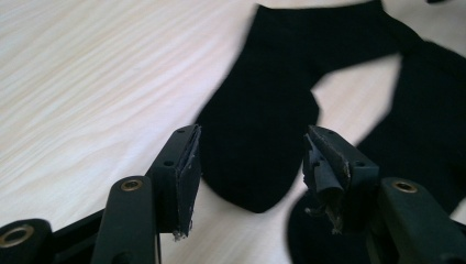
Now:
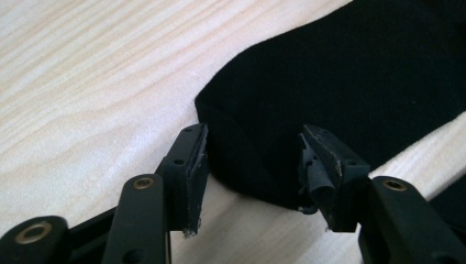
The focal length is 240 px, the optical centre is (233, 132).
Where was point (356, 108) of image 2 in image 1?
[278, 120]
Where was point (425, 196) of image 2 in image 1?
hidden
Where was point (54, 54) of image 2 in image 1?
[63, 94]
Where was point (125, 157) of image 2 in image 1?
[123, 163]
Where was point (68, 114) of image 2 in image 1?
[78, 136]
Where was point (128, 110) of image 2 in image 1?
[122, 131]
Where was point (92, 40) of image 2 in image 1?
[92, 83]
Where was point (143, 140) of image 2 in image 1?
[135, 150]
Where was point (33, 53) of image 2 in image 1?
[47, 94]
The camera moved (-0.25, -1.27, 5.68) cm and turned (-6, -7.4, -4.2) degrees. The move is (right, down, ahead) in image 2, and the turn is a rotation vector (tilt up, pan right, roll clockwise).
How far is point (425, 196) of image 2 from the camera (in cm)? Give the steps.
Same point in image 1: hidden, so can't triangulate
Depth: about 10.9 cm
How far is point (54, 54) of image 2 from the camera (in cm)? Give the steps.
Same point in image 1: (63, 94)
Lens distortion: small
With the camera's turn undone = (63, 94) rotated by (6, 7.4, 4.2) degrees = (106, 61)
Parallax in x = 106 - 54 = 52 px
Pixels from centre = 106 - 233 = -127 px
Depth = (focal length * move right - pixels from centre * move ahead) / parallax = (240 * (-0.25) - (-127) * 5.68) / 52 = (-60 - (-721.36)) / 52 = 661.36 / 52 = 12.7 cm
